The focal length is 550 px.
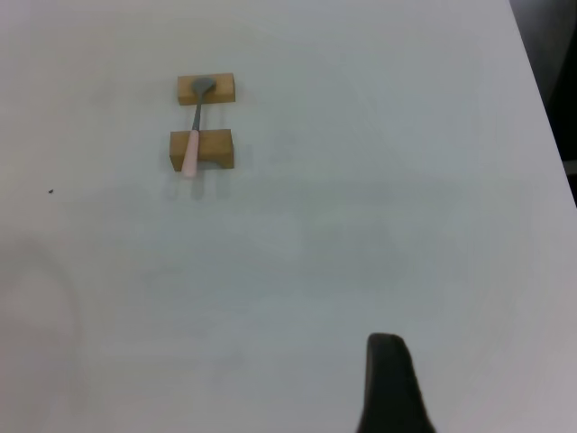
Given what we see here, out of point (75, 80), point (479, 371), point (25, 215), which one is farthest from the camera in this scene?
point (75, 80)

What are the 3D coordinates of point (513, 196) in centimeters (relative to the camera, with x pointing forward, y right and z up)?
(54.2, 22.5, 2.5)

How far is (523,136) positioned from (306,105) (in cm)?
23.0

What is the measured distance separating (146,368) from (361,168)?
28.1 cm

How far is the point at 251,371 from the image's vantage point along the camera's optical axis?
1.508ft

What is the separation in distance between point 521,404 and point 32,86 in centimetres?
58.5

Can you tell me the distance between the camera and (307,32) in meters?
0.66

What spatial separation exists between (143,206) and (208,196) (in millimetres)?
64

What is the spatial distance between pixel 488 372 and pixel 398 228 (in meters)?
0.15

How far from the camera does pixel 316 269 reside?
506mm

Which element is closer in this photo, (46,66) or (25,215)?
(25,215)

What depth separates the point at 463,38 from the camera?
65.0cm

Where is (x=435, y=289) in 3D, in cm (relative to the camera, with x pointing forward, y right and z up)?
(49.5, 13.6, -6.1)

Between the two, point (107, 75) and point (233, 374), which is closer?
point (233, 374)

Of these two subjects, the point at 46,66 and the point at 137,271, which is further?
the point at 46,66

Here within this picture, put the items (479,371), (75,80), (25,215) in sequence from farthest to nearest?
(75,80) > (25,215) > (479,371)

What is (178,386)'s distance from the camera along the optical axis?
45.4 centimetres

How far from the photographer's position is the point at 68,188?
553 millimetres

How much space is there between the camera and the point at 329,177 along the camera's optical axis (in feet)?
1.82

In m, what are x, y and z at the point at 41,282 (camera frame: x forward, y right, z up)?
(0.504, -0.221, -0.056)

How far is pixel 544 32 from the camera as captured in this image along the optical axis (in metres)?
1.06

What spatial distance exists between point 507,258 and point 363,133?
191 mm

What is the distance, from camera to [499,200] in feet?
1.77
